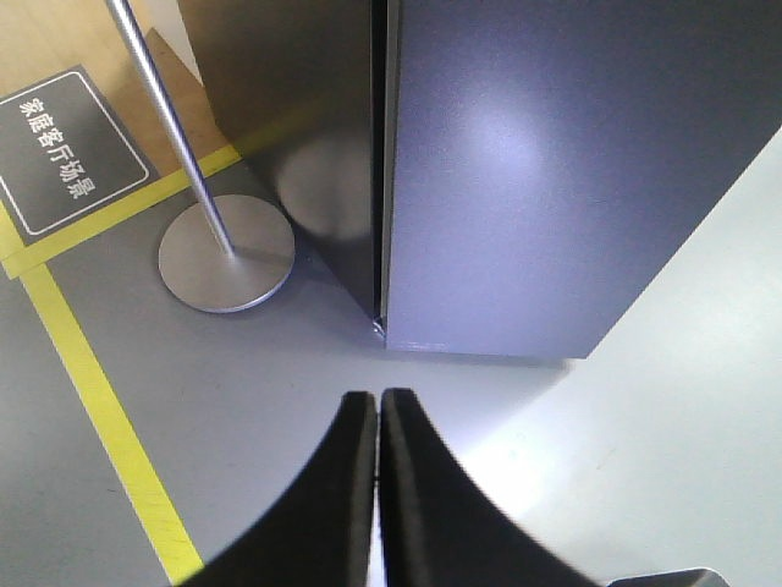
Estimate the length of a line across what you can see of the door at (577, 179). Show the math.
Physical size ≈ 34.7 cm
Edges: (394, 179), (736, 179)
Size in pixels = 736 − 394 = 342 px
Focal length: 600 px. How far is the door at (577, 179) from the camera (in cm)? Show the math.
Depth = focal length × physical size ÷ size in pixels = 600 × 34.7 ÷ 342 = 60.9 cm
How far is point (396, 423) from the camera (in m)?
0.10
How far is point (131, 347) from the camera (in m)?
1.15
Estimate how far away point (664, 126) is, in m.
0.56
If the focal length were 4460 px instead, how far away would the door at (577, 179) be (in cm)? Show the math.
Depth = focal length × physical size ÷ size in pixels = 4460 × 34.7 ÷ 342 = 452.5 cm
